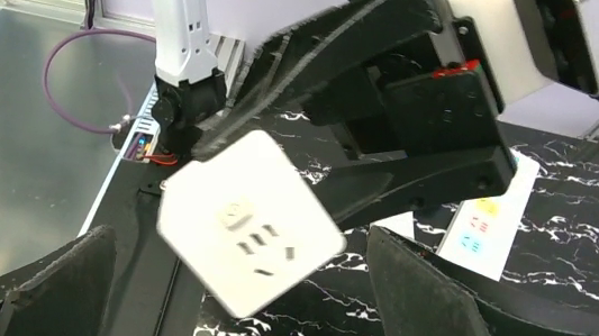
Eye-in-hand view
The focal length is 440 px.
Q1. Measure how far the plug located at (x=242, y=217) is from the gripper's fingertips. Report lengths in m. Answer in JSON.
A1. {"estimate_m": 0.028}

